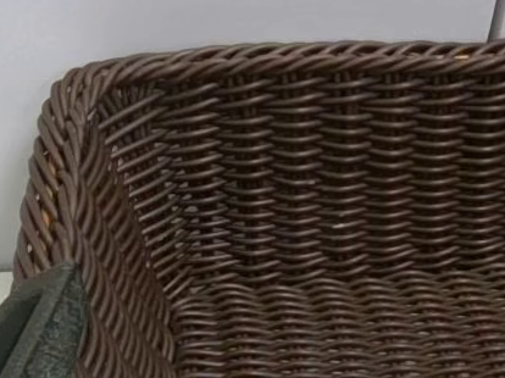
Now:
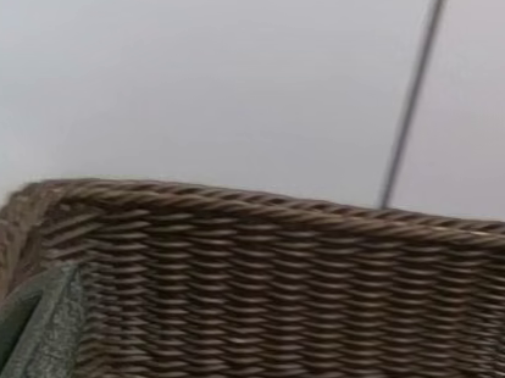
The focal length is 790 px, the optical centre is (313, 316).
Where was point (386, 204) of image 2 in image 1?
[494, 34]
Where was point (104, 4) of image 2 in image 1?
out of view
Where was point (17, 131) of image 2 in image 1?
[45, 7]
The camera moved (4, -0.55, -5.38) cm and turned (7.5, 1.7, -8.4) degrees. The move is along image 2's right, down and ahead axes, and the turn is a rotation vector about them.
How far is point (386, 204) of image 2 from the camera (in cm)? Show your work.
In image 1: (494, 34)
Lens distortion: small
With the camera's turn undone = (494, 34) rotated by (-7.5, -1.7, 8.4) degrees = (494, 173)
Disparity in x = 494 - 386 = 108 px
Pixels from centre = 494 - 313 = 181 px
Depth = (focal length * move right - pixels from centre * move ahead) / disparity = (790 * 4 - 181 * (-5.38)) / 108 = (3160 - (-973.78)) / 108 = 4133.78 / 108 = 38.3 cm
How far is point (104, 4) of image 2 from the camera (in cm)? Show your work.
In image 1: out of view, so can't triangulate
Depth by eye ~ 31.3 cm
